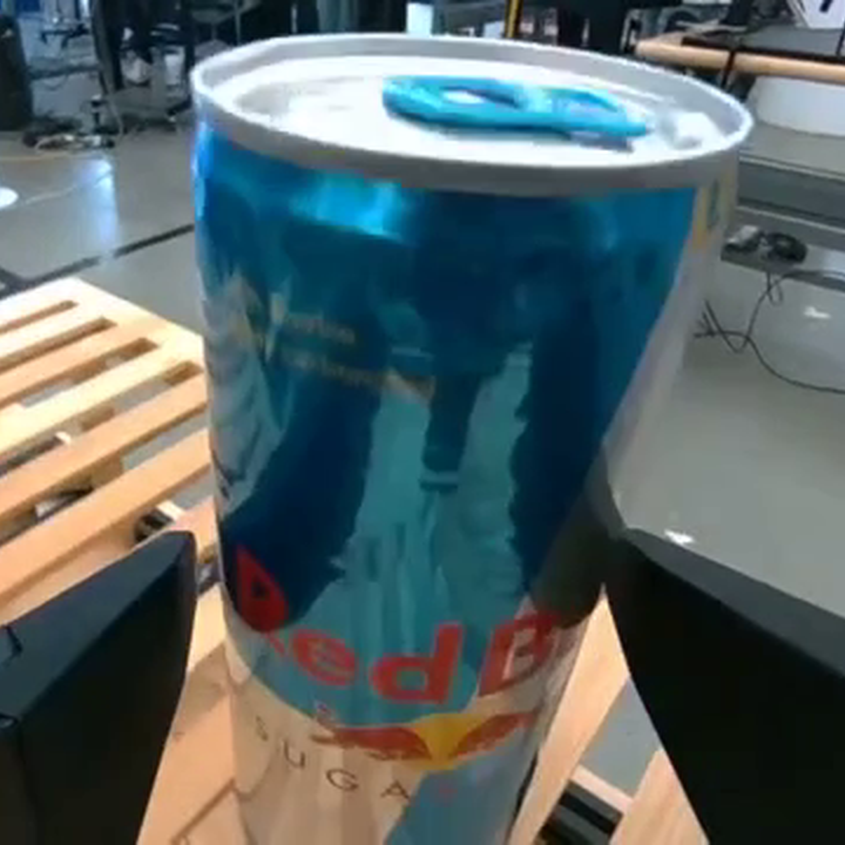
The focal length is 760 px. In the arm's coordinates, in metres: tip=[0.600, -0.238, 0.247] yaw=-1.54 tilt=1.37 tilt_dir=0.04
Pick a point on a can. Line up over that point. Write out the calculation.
Can: at (463, 188)
Going straight down, the gripper lands at: (398, 831)
Gap right in the picture ≈ 0.000 m
Gap up in the picture ≈ -0.019 m, ignoring height (the point only appears above the landing spot because of the viewpoint)
Picture right, in the arm's axes = (cos(yaw), sin(yaw)) = (cos(-1.54), sin(-1.54)) = (0.031, -1.000)
Picture up, in the arm's axes = (-sin(yaw), cos(yaw)) = (1.000, 0.031)
Move = gap right * picture right + gap up * picture up = 0.000 * (0.031, -1.000) + (-0.019) * (1.000, 0.031) = (-0.019, -0.001) m
Target = tip + move = (0.600, -0.238) + (-0.019, -0.001) = (0.581, -0.239) m
Length of the move = sqrt((-0.019)^2 + (-0.001)^2) = 0.019 m
Lined up already (within 0.02 m)? 0.019 < 0.02, so yes
